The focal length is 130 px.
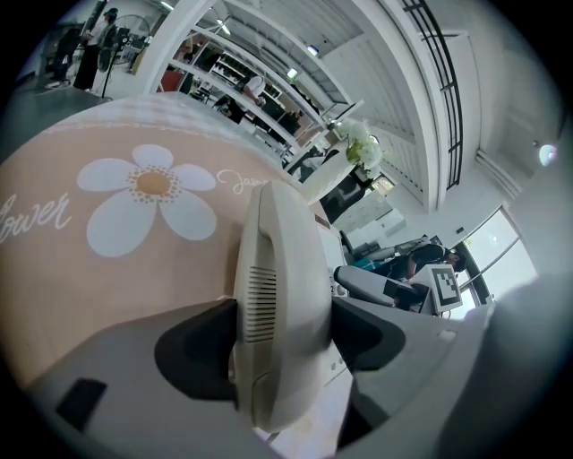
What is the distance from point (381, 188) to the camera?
3.53m

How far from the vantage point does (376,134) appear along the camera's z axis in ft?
8.63

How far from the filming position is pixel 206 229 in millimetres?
139

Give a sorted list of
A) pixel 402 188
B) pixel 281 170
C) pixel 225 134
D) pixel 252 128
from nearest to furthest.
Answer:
pixel 225 134, pixel 281 170, pixel 252 128, pixel 402 188

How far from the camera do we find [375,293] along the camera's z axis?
0.404 feet

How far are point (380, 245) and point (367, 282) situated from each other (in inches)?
138.03

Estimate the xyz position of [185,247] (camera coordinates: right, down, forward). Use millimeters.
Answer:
(-94, 17, 112)

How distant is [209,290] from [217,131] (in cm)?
38.0

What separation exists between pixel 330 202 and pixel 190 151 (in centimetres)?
106.0

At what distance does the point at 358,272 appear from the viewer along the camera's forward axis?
0.472 ft

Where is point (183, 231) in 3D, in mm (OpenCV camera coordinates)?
(-102, 1, 118)

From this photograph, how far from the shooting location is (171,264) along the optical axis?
96 mm

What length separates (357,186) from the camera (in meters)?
1.04

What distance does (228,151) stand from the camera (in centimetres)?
27.1

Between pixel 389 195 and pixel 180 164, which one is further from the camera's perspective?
pixel 389 195

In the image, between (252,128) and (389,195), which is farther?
(389,195)

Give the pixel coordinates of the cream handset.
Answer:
[277, 288]

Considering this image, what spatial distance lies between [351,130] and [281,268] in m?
0.34
